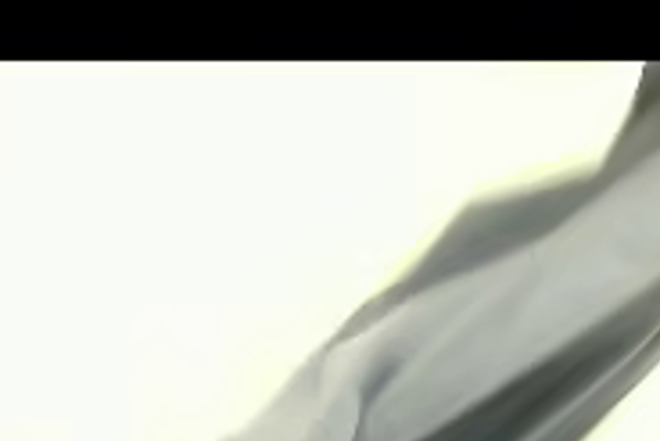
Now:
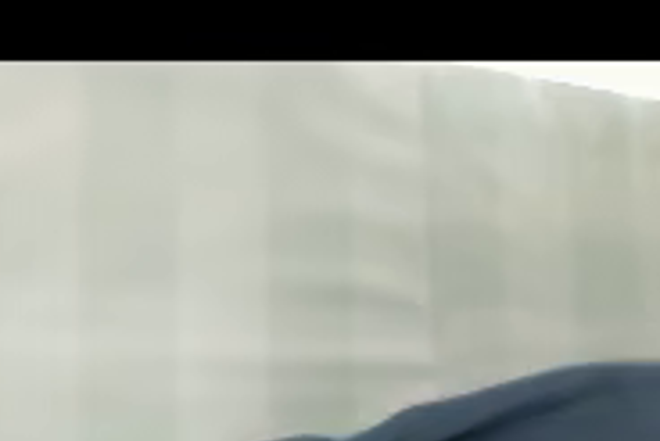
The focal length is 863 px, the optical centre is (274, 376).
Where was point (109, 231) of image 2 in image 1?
out of view
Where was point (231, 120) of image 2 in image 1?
out of view
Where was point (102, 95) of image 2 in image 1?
out of view
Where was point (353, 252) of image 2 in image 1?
out of view
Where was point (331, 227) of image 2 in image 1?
out of view
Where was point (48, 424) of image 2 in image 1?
out of view
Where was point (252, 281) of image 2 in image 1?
out of view
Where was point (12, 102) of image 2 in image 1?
out of view
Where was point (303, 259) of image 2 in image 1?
out of view
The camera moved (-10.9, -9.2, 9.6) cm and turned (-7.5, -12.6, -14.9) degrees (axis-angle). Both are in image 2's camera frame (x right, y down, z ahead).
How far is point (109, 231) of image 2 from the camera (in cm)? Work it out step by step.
Same point in image 1: out of view, so can't triangulate
Estimated depth ≈ 33.7 cm
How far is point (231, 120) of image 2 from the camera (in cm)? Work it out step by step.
Same point in image 1: out of view, so can't triangulate
Estimated depth ≈ 36.0 cm
